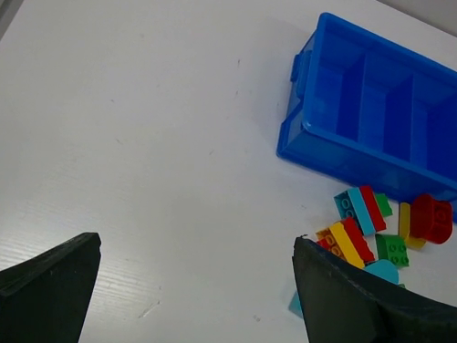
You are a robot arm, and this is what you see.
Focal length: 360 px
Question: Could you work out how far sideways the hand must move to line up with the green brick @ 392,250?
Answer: right by 24.8 centimeters

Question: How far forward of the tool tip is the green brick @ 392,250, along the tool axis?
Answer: 17.2 centimeters

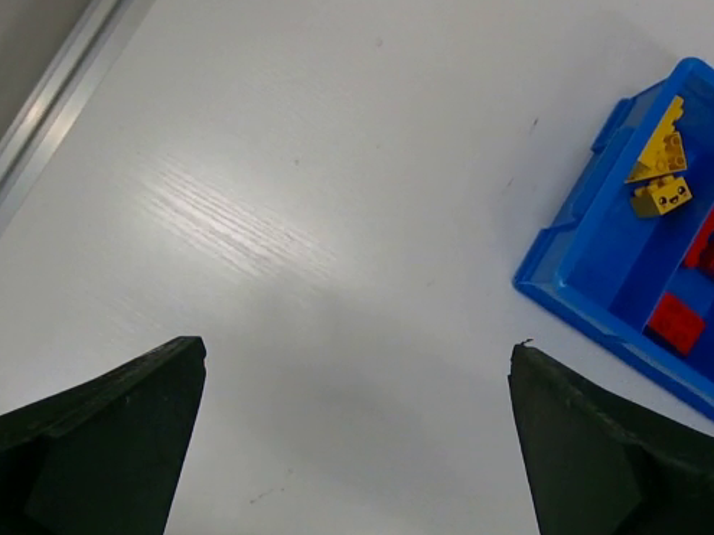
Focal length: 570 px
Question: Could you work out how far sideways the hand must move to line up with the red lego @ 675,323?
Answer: right by 24.0 centimeters

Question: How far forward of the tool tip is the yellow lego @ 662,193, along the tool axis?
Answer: 26.5 centimeters

